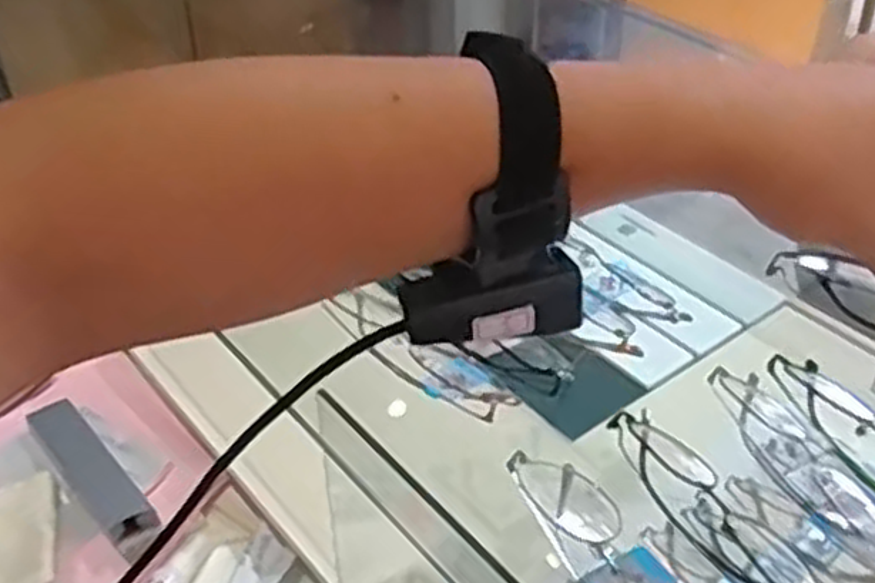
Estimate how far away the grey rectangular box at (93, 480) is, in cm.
79.2
